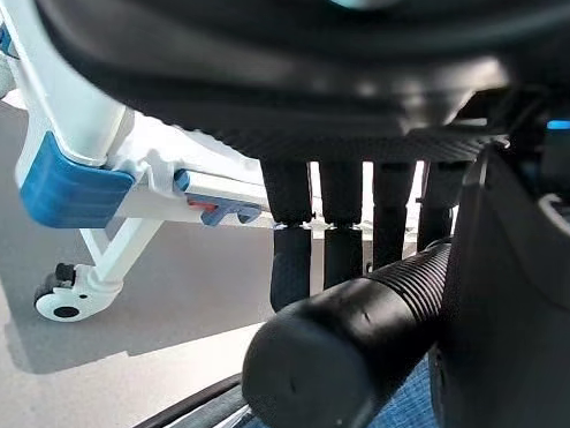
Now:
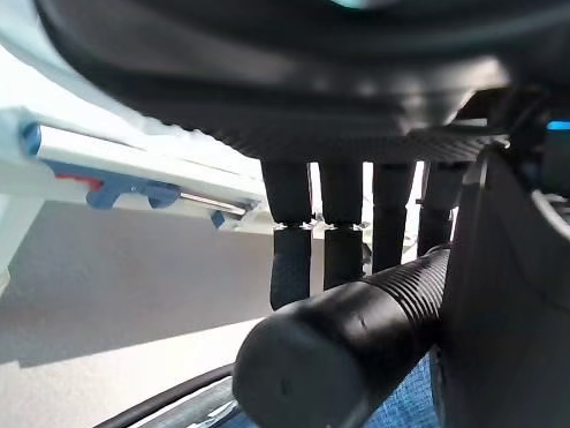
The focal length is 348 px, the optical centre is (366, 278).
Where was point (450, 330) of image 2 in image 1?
on the gripper
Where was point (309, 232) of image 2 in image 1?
on the gripper
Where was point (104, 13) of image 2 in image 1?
on the gripper
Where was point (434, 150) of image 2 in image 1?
on the gripper
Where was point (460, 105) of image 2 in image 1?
on the gripper
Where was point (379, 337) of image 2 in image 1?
on the gripper
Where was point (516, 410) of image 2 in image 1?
on the gripper
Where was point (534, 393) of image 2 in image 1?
on the gripper
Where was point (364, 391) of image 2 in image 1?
on the gripper
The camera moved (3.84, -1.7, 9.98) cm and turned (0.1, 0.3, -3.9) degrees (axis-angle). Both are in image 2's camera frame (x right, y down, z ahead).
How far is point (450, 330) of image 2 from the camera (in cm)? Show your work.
In image 1: it moves with the camera, so can't triangulate
Estimated depth ≈ 6.9 cm
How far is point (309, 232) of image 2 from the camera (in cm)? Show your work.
In image 1: it moves with the camera, so can't triangulate
Estimated depth ≈ 14.0 cm
